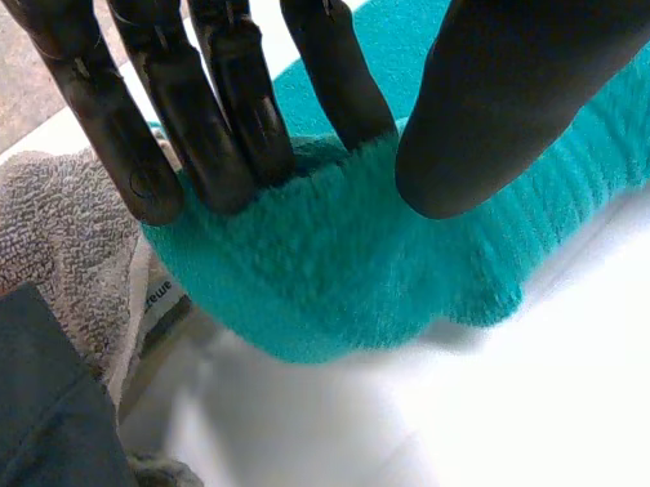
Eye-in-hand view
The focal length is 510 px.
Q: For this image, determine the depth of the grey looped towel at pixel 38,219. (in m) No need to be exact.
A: Estimated at 0.19 meters.
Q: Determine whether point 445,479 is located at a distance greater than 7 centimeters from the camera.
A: yes
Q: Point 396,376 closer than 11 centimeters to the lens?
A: no
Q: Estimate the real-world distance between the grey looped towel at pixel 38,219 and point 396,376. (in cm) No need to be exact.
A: My estimate is 15 centimeters.
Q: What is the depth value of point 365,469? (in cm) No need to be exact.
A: The depth is 17 centimeters.
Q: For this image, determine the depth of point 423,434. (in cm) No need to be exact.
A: Around 18 centimeters.
